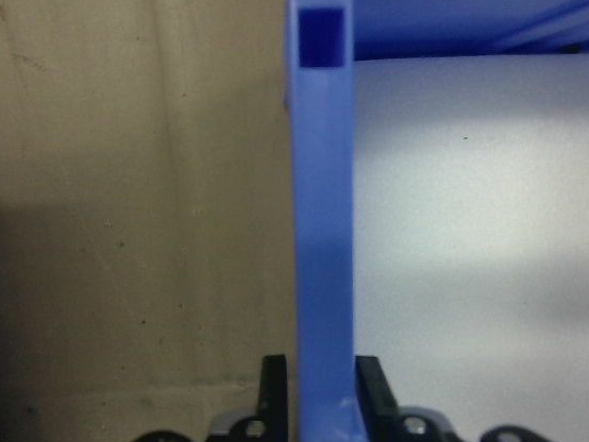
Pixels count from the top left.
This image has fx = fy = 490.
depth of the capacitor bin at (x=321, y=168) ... 3.7 in
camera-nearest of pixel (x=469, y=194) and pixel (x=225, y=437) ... pixel (x=225, y=437)
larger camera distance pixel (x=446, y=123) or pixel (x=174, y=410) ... pixel (x=174, y=410)
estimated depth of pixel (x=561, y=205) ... 8.9 in
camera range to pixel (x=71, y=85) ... 8.6 in
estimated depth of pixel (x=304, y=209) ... 3.8 in
